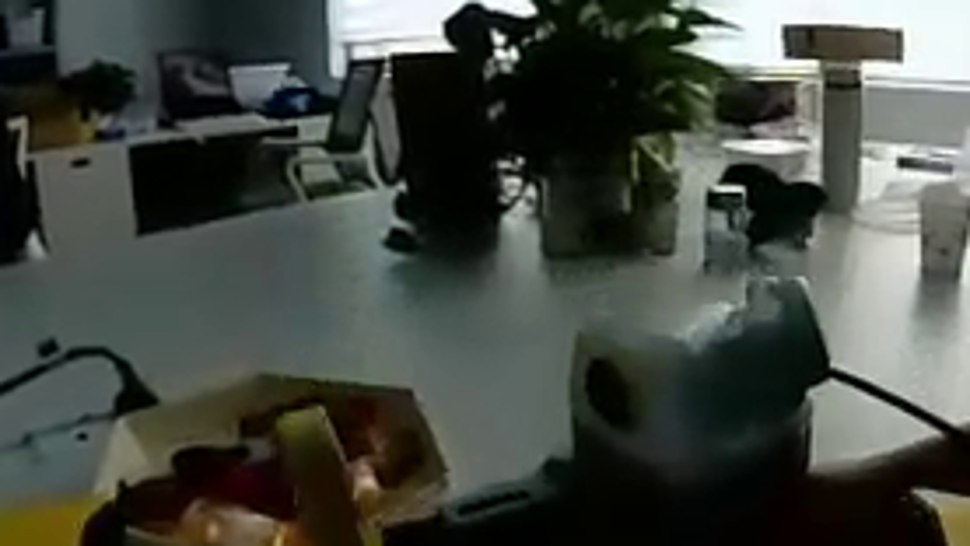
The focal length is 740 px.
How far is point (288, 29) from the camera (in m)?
4.378
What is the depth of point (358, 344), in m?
0.622
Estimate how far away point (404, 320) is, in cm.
68.5
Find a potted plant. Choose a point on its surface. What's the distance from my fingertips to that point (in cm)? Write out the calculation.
Where the fingertips would meet: pixel (499, 469), depth: about 12.4 cm
Potted plant: pixel (600, 78), depth: about 88.9 cm
Forward = object depth - fingertip depth = 88.9 - 12.4 = 76.5 cm
Right of the fingertips: about 10.9 cm
Down from the fingertips: about -18.1 cm
Distance = sqrt(forward^2 + right^2 + down^2) = sqrt(76.5^2 + 10.9^2 + (-18.1)^2) = 79.4 cm
